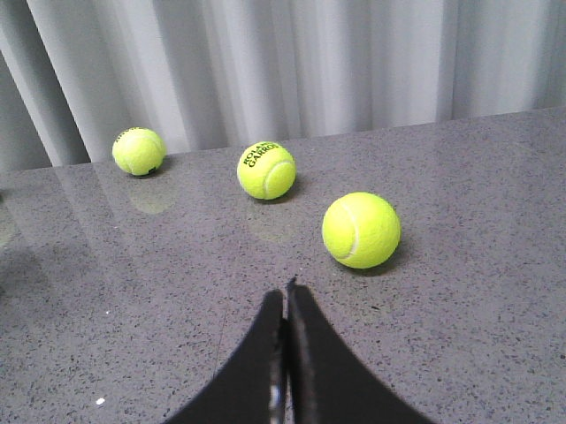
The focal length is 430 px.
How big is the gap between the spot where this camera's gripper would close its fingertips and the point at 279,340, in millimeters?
30

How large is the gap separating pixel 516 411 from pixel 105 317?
320 millimetres

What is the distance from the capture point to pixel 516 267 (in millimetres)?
368

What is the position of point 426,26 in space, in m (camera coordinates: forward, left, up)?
(0.599, -0.200, 0.239)

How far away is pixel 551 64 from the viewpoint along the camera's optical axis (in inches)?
25.01

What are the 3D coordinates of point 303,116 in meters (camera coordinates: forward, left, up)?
(0.680, -0.037, 0.134)

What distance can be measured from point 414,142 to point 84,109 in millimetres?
487

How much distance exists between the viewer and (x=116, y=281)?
425 mm

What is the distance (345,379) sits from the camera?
72mm

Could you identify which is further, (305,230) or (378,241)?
(305,230)

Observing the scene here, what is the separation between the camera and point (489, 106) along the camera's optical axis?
667 millimetres

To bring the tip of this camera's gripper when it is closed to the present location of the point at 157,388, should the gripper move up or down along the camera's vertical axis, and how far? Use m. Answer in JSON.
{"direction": "down", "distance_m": 0.102}

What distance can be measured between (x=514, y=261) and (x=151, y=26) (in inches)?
20.57

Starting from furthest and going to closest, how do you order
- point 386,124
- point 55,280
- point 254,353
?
1. point 386,124
2. point 55,280
3. point 254,353

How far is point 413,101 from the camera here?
65.5 cm

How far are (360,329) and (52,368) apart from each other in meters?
0.241

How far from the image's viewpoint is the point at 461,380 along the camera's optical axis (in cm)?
28.8

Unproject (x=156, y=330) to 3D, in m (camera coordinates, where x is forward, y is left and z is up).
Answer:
(0.362, 0.102, -0.107)

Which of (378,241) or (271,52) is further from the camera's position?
(271,52)

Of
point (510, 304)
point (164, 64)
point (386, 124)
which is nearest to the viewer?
point (510, 304)

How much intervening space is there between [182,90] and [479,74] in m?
0.439

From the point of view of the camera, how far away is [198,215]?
1.663ft

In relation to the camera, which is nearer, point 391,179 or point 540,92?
point 391,179

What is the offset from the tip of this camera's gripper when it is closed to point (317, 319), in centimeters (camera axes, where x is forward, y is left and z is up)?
(-2.2, -0.5, 0.6)

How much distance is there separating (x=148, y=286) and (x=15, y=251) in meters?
0.197

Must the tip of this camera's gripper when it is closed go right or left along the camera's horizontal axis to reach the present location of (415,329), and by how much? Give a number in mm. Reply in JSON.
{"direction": "right", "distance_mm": 98}

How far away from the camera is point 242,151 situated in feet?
2.125
